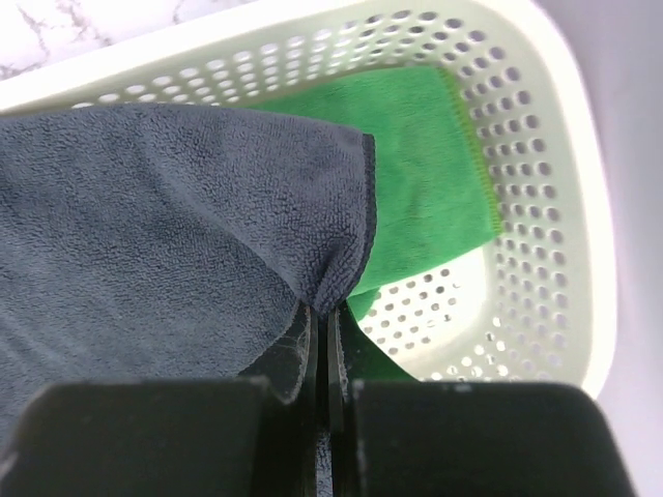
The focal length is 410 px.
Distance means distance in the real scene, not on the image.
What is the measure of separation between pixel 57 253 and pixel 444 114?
0.632ft

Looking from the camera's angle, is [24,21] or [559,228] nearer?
[559,228]

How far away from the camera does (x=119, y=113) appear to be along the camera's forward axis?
15.8 centimetres

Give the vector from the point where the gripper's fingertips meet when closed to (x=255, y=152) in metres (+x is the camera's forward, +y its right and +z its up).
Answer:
(0.000, -0.025, 0.056)

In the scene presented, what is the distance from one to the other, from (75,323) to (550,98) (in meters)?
0.23

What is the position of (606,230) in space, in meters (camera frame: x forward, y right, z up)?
(0.177, 0.122, 0.008)

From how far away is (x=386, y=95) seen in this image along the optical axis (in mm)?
208

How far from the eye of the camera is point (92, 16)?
0.22 meters

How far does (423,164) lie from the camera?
21.7 cm

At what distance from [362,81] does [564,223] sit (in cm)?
12.1

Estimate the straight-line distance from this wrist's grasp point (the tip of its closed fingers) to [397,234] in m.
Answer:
0.10

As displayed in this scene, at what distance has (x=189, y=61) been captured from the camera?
16.1 cm

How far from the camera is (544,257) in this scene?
20.8 centimetres

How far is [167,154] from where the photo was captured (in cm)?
15.4

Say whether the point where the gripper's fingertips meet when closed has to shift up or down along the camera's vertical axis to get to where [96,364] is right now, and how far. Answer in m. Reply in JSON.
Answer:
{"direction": "down", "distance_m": 0.033}

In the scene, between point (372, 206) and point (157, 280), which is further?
point (157, 280)

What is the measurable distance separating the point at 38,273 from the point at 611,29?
0.25 meters

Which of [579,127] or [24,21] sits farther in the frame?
[24,21]

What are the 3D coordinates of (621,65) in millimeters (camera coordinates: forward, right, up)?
(150, 109, 69)

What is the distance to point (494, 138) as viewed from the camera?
207mm

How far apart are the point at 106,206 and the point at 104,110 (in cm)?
3.9

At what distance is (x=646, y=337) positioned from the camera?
17.8cm

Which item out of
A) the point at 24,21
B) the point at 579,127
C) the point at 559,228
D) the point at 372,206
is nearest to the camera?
the point at 372,206

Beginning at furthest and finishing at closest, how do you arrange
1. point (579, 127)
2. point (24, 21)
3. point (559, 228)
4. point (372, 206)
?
point (24, 21) > point (559, 228) > point (579, 127) > point (372, 206)

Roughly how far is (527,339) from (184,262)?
19.2cm

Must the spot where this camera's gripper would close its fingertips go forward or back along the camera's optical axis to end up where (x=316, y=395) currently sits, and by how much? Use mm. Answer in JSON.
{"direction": "back", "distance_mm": 71}

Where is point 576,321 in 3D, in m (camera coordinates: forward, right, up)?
(0.195, 0.120, -0.035)
